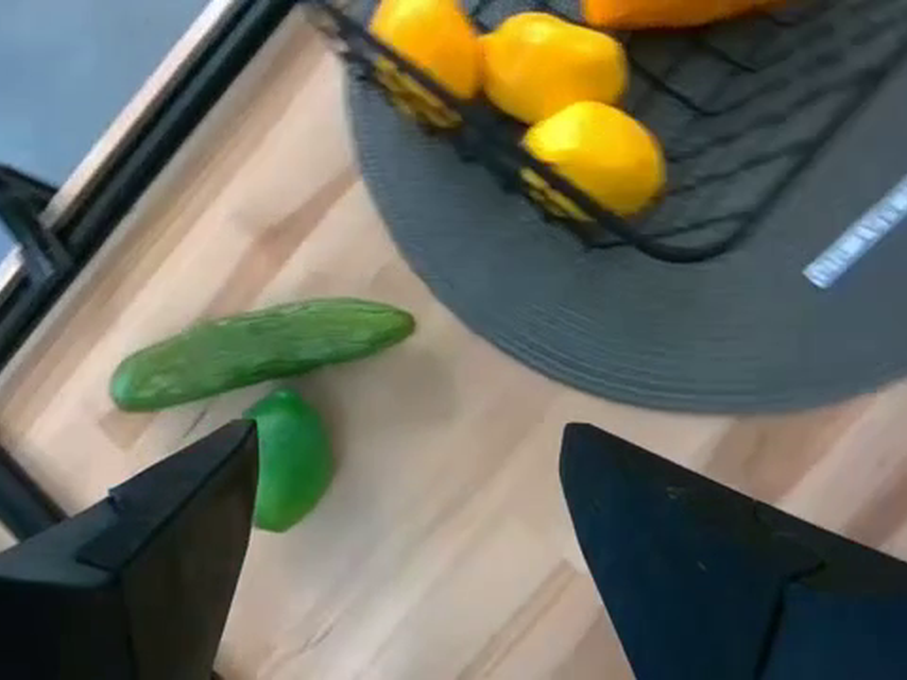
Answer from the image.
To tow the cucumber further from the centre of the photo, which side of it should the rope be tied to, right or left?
left

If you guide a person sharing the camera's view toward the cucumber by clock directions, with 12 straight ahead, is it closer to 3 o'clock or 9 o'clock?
9 o'clock

